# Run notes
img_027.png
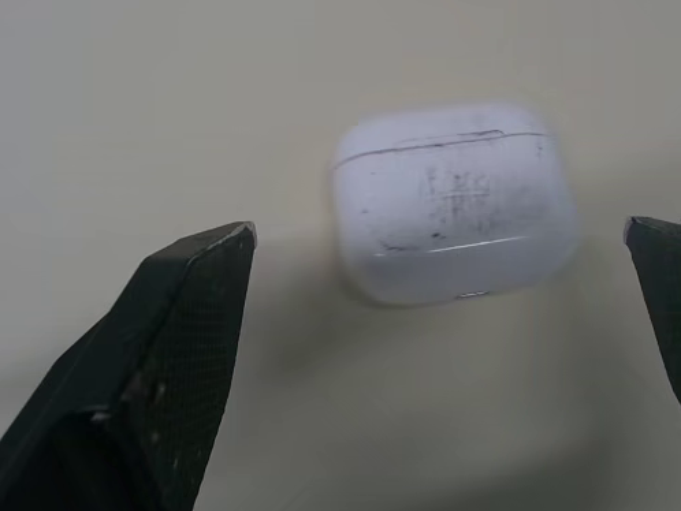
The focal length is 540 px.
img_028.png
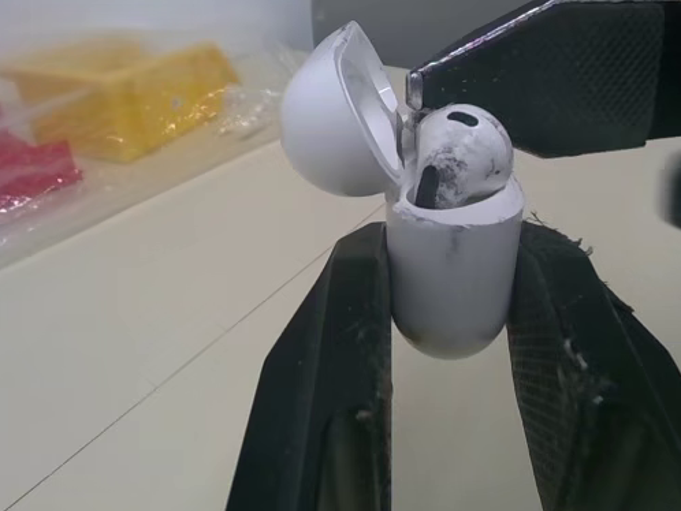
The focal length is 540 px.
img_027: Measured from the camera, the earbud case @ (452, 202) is 100 millimeters away.
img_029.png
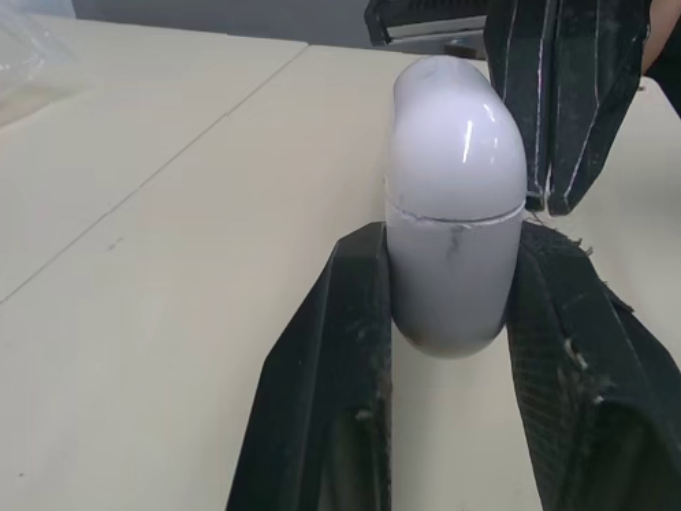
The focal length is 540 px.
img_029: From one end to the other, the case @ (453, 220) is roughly 47 millimeters.
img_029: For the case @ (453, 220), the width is 20 millimeters.
